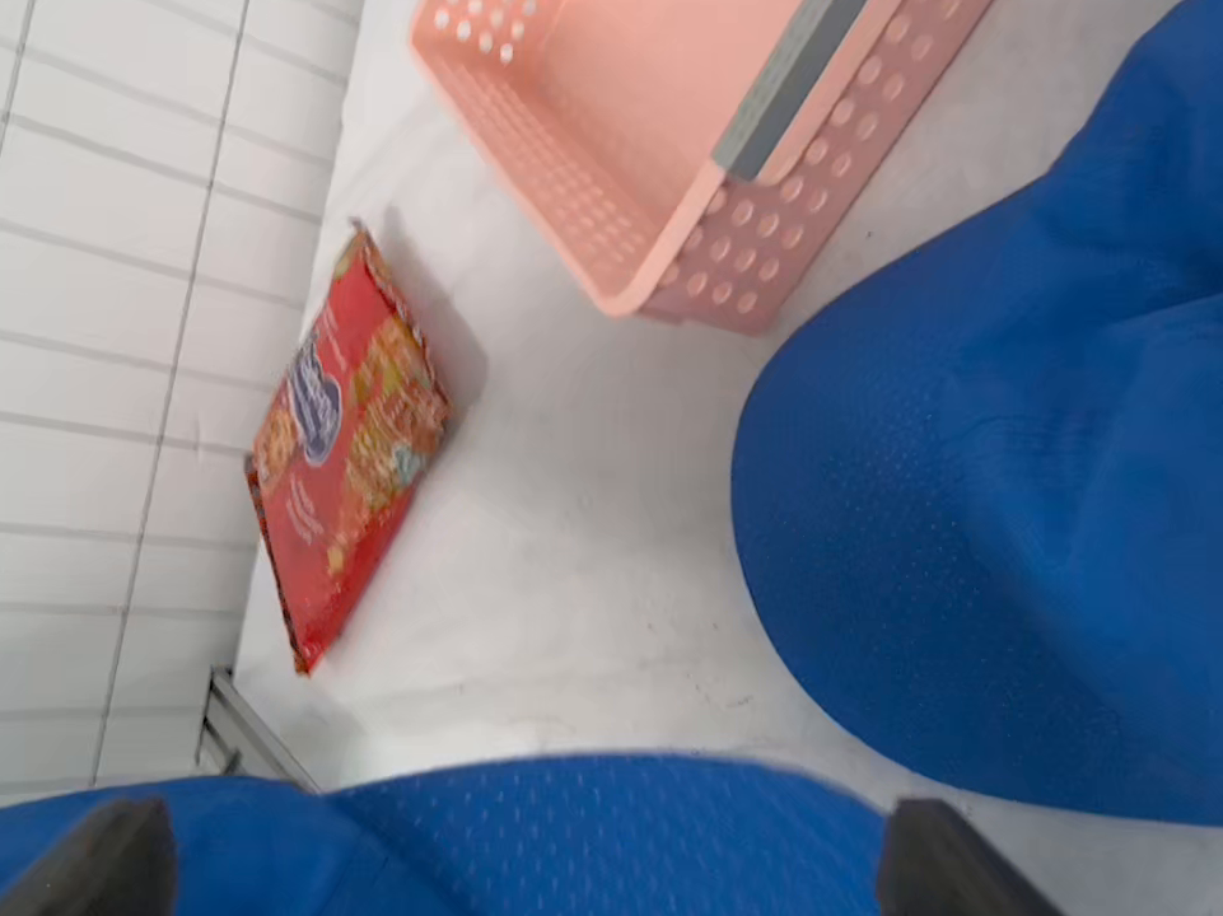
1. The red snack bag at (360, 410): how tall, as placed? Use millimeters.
roughly 43 mm
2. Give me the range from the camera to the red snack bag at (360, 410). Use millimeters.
roughly 578 mm
